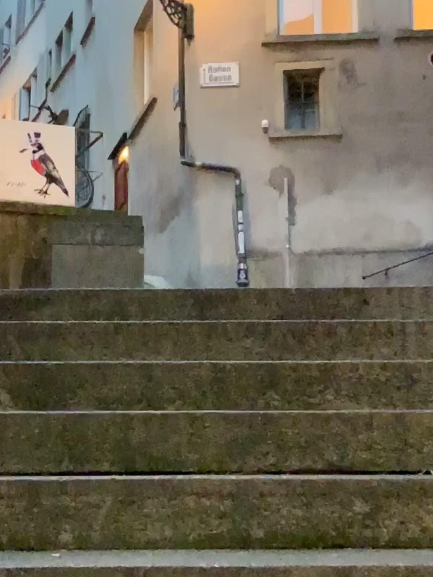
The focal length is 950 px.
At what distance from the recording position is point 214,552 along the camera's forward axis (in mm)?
1939

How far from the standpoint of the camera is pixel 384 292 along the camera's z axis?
3.41 meters

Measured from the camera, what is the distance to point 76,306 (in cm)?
358

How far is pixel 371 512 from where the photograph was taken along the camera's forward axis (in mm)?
2115

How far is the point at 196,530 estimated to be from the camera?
80.7 inches

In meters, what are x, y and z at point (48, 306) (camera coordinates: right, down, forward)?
(-0.63, 0.07, 3.57)

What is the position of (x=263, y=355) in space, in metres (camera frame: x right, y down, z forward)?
(0.15, 0.22, 3.07)

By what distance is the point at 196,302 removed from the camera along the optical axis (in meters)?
3.66

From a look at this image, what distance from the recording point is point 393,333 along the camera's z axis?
3.20 m

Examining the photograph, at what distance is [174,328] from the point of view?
3344 mm

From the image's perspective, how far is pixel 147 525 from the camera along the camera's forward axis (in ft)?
6.78
